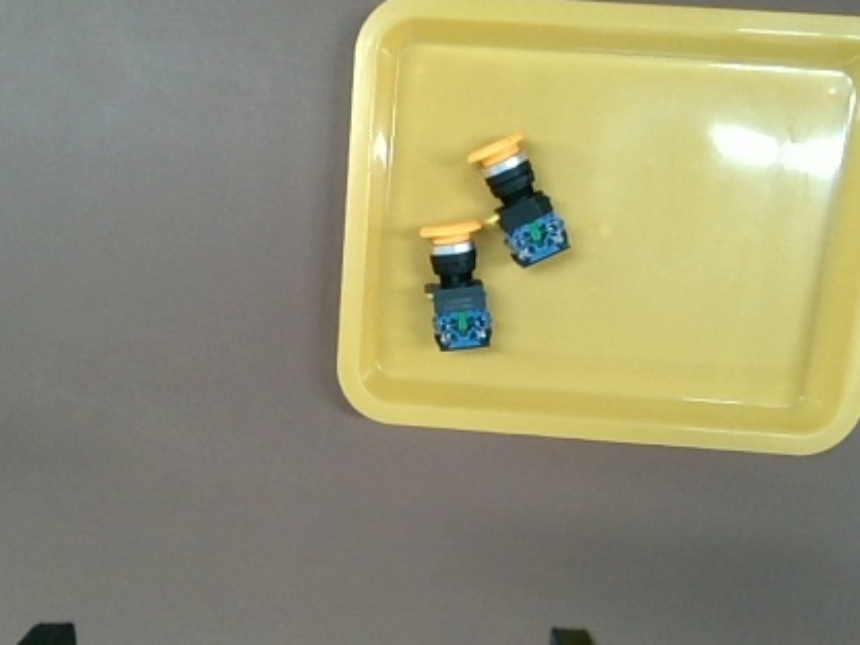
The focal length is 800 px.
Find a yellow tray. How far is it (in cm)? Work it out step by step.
Position in the image: (720, 154)
Edge pixels: (615, 439), (642, 7)
Apparent size = sqrt((642 - 615)^2 + (439 - 7)^2) = 433 px
Physical size ≈ 26.6 cm
Depth = focal length * physical size / apparent size = 800 * 26.6 / 433 = 49.1 cm
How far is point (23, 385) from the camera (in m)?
0.561
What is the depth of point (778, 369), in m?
0.527
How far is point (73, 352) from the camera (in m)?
0.555
